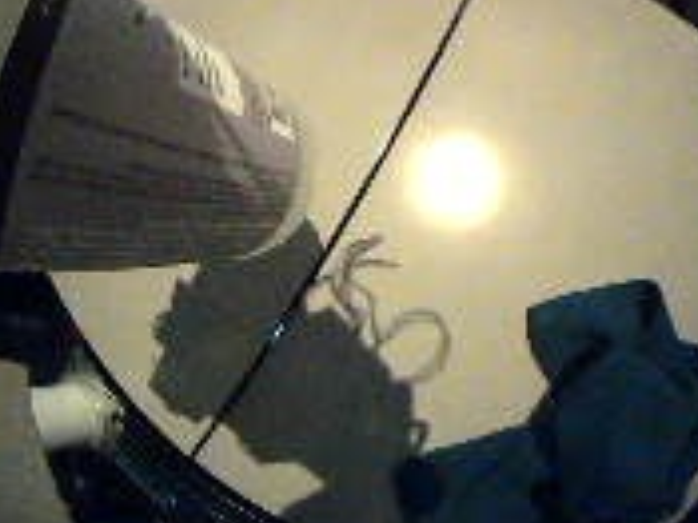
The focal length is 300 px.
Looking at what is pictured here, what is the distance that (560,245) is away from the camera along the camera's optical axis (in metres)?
0.254

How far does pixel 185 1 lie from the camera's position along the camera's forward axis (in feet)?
1.044

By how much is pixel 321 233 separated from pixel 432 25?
264 mm

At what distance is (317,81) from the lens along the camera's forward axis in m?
0.280

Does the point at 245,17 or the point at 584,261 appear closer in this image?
the point at 584,261

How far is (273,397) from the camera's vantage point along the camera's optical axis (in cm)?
28.7

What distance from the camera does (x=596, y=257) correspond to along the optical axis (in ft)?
0.815

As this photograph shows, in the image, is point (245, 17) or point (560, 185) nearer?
point (560, 185)

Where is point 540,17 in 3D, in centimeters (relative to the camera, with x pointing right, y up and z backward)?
(25.0, 27.3, -24.6)

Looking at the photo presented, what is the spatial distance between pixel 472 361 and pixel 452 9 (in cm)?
37.6

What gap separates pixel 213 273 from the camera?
29.2 cm

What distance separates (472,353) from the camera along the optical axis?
0.266 meters

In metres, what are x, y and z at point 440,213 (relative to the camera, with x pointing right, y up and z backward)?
(0.083, 0.040, -0.269)

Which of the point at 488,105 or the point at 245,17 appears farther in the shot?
the point at 245,17

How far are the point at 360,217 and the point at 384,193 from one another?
32 millimetres

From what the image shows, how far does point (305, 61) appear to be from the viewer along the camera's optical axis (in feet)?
0.927

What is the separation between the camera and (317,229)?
0.910ft

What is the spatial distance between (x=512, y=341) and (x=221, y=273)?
10.76 inches

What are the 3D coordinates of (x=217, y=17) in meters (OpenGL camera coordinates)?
(-0.197, 0.327, -0.306)

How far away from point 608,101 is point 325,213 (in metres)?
0.341

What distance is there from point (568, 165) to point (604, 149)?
2.10 inches
